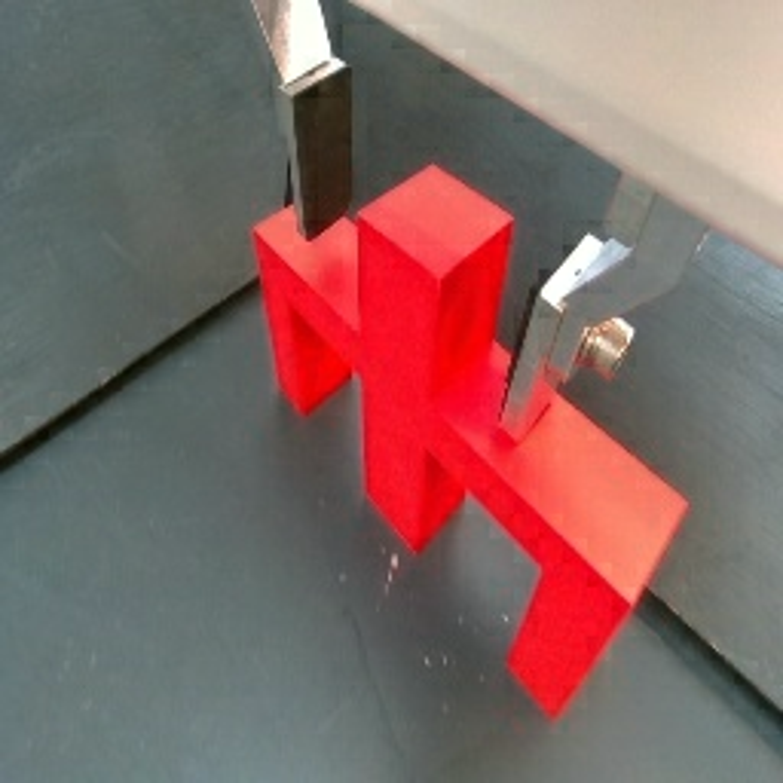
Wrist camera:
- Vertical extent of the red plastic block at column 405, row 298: 102 millimeters
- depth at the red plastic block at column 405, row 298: 128 millimeters
